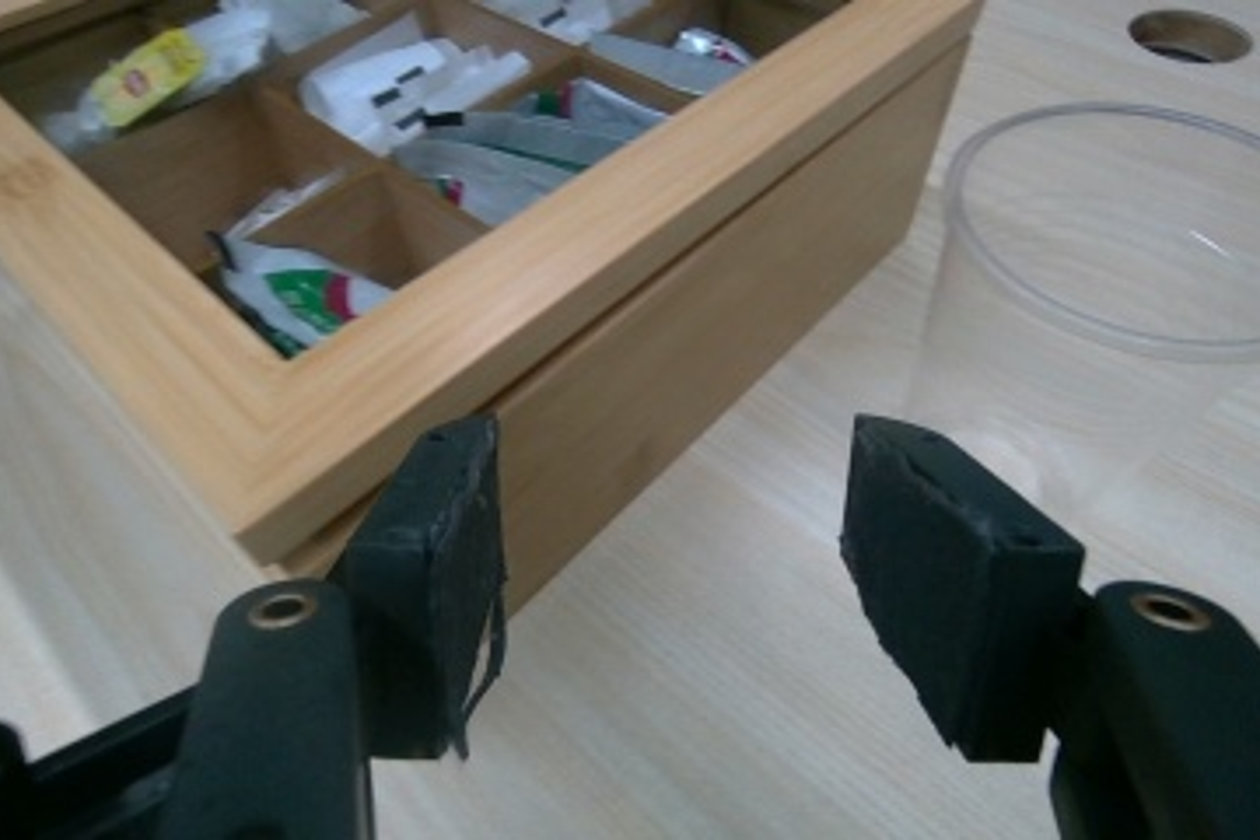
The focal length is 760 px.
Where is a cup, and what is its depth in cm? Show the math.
Pixel: (1146, 264)
Opposite edges: (1105, 490), (1171, 114)
Apparent size = √((1171 − 1105)² + (490 − 114)²) = 382 px
Physical size ≈ 7.9 cm
Depth = focal length × physical size / apparent size = 760 × 7.9 / 382 = 15.7 cm
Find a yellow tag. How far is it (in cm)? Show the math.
Pixel: (159, 68)
Opposite edges: (101, 107), (194, 45)
Apparent size = √((194 − 101)² + (107 − 45)²) = 112 px
Physical size ≈ 3.1 cm
Depth = focal length × physical size / apparent size = 760 × 3.1 / 112 = 21.0 cm
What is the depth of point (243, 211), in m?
0.239
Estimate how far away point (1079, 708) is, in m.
0.067
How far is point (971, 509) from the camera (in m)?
0.072
